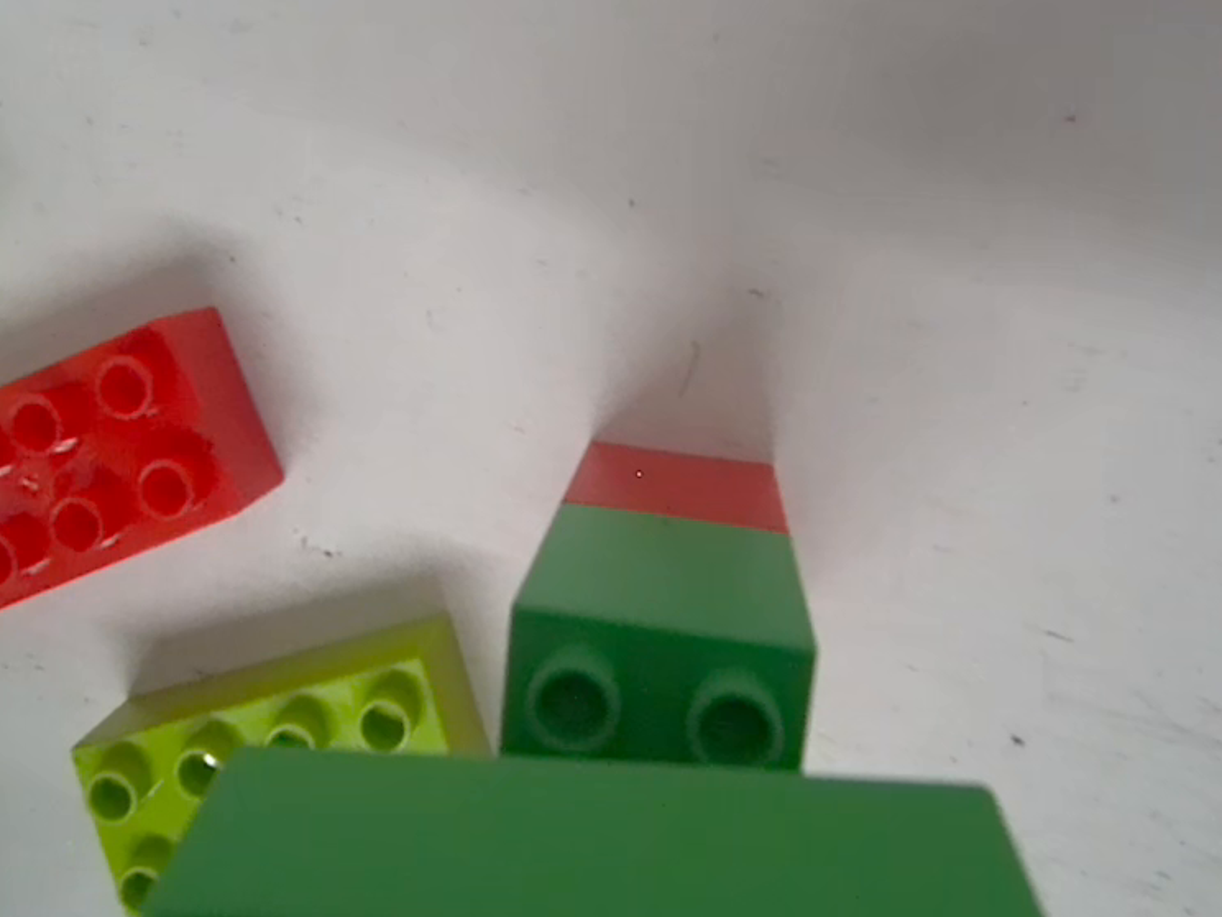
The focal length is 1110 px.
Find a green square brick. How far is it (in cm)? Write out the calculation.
Position in the image: (656, 622)
Endpoints: (511, 626), (813, 655)
Apparent size = sqrt((813 - 511)**2 + (655 - 626)**2) = 303 px
True size ~ 3.0 cm
Distance from the camera = focal length * true size / apparent size = 1110 * 3.0 / 303 = 11.0 cm
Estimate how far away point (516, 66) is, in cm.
18.1
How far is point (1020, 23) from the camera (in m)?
0.173
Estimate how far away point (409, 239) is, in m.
0.187
